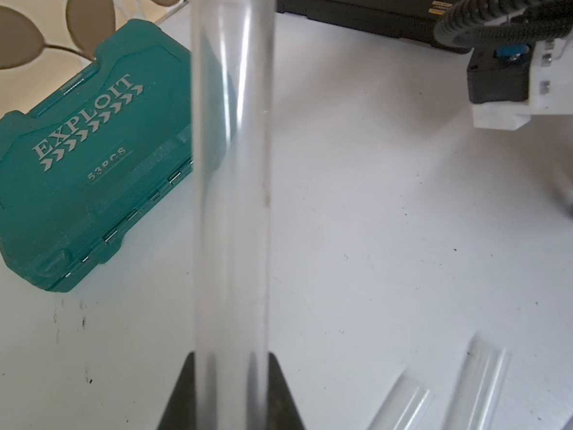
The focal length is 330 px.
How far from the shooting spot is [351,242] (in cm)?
28.1

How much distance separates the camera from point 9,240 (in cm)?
23.4

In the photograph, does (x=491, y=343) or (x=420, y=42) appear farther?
(x=420, y=42)

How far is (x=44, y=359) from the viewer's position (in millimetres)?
252

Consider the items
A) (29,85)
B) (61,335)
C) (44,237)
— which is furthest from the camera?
(29,85)

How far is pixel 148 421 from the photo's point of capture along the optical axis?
236 millimetres

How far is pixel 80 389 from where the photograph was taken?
244mm

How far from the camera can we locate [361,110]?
1.087 ft

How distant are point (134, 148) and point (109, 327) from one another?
0.467 feet

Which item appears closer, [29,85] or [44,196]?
[44,196]

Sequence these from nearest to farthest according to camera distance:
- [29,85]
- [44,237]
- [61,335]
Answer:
[44,237] → [61,335] → [29,85]

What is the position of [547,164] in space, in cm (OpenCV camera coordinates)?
(20.6, -4.1, 30.1)

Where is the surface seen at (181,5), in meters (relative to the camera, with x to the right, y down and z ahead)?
(-0.154, -0.286, 0.435)

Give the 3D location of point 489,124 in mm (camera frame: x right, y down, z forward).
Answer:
(142, -63, 258)

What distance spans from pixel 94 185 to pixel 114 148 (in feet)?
0.117

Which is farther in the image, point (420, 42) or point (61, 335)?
point (420, 42)

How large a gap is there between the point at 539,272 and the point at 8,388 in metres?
0.415

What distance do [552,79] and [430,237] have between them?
0.395 ft

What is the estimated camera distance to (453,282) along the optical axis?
10.53 inches

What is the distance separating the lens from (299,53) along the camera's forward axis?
367mm

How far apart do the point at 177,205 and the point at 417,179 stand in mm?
214

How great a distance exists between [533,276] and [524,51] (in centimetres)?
14.5

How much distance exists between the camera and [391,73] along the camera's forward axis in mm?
348
